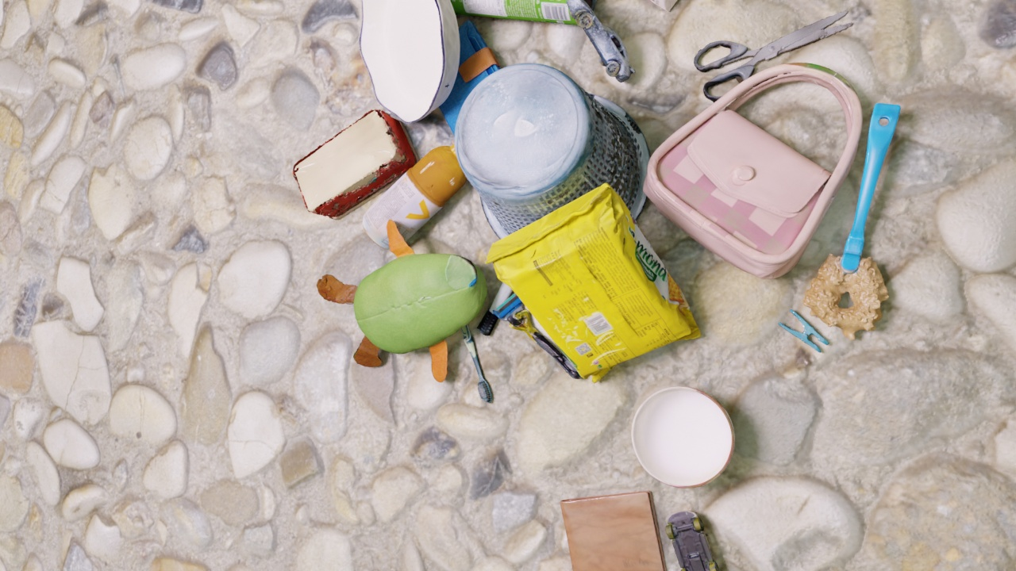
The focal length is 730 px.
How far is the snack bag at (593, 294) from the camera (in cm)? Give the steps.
Edge pixels: (548, 213), (627, 361)
Real size across the line of sight ≈ 18.8 cm
Apparent size = sqrt((627 - 548)^2 + (361 - 213)^2) = 168 px
Distance = focal length * real size / apparent size = 730 * 18.8 / 168 = 81.7 cm
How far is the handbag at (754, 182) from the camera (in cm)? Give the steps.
Edge pixels: (818, 65), (708, 250)
Real size across the line of sight ≈ 24.2 cm
Apparent size = sqrt((818 - 708)^2 + (250 - 65)^2) = 215 px
Distance = focal length * real size / apparent size = 730 * 24.2 / 215 = 82.2 cm
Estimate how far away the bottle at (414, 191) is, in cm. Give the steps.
Edge pixels: (370, 239), (457, 158)
Real size across the line of sight ≈ 16.1 cm
Apparent size = sqrt((457 - 370)^2 + (239 - 158)^2) = 119 px
Distance = focal length * real size / apparent size = 730 * 16.1 / 119 = 98.8 cm
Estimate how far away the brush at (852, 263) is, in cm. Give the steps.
Edge pixels: (899, 106), (822, 320)
Real size across the line of sight ≈ 24.5 cm
Apparent size = sqrt((899 - 822)^2 + (320 - 106)^2) = 227 px
Distance = focal length * real size / apparent size = 730 * 24.5 / 227 = 78.8 cm
